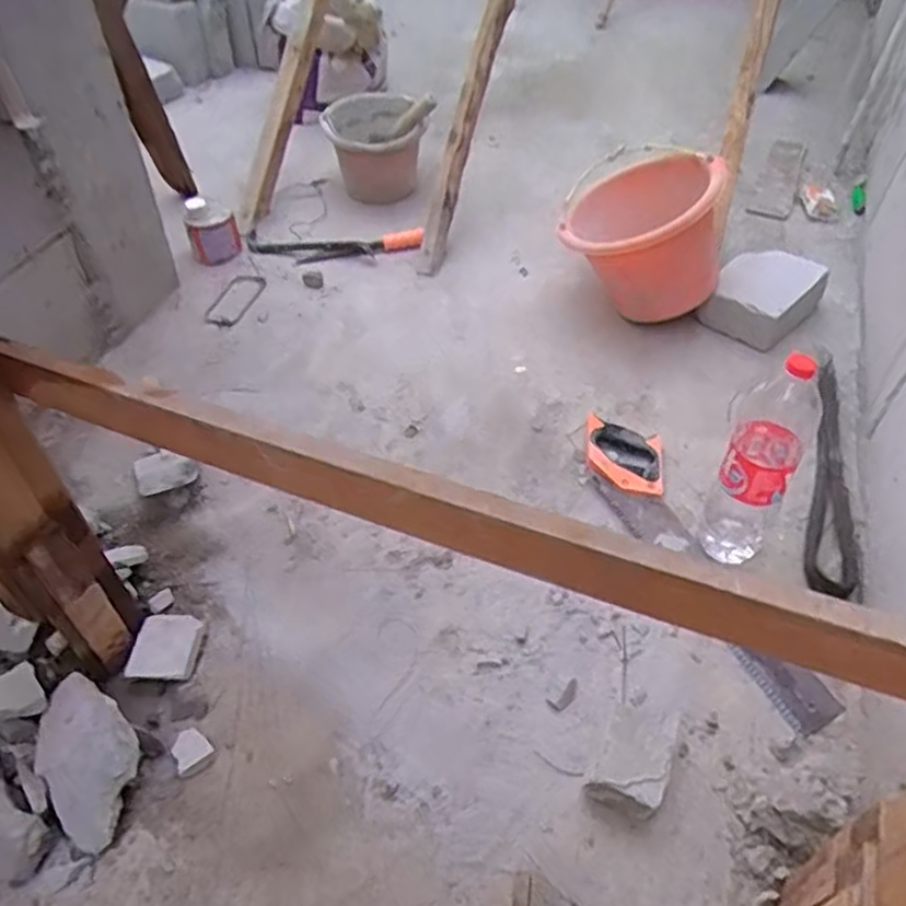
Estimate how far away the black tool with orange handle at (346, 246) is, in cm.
153.4
